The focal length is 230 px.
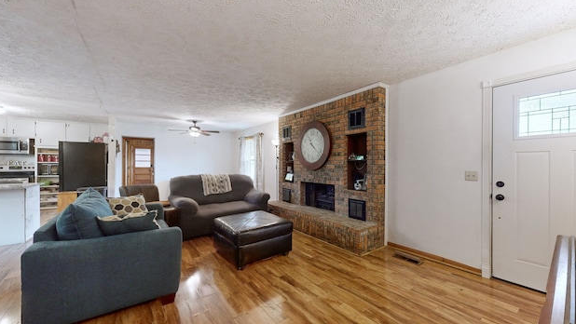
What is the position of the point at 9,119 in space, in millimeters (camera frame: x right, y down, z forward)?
(-6459, -981, 5208)

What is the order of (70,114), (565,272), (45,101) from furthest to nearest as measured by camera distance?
(70,114) → (45,101) → (565,272)

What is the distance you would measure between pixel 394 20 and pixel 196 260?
10.7 ft

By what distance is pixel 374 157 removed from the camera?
3.26m

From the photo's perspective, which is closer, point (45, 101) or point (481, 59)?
point (481, 59)

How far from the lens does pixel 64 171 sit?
16.4 ft

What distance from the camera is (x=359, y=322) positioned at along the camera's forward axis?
5.62ft

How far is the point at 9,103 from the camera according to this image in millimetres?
4110

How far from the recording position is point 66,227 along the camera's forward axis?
1700 mm

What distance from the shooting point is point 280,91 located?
353cm

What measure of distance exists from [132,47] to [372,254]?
11.8 ft

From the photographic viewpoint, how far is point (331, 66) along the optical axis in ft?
8.67

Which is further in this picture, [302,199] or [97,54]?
[302,199]

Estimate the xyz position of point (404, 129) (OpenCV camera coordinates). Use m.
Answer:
(1.61, -0.44, 3.14)

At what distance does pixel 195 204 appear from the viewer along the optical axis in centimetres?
367

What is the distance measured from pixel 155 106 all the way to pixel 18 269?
2.98 meters

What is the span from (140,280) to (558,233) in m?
3.65

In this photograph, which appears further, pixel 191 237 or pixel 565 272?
pixel 191 237

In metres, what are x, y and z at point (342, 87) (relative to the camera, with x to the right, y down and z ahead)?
(0.81, -1.10, 3.39)

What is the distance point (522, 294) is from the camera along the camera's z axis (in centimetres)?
208

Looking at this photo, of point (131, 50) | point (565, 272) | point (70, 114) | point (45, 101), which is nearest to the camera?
point (565, 272)

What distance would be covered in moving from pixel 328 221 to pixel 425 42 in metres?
2.48

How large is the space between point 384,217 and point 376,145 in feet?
3.48
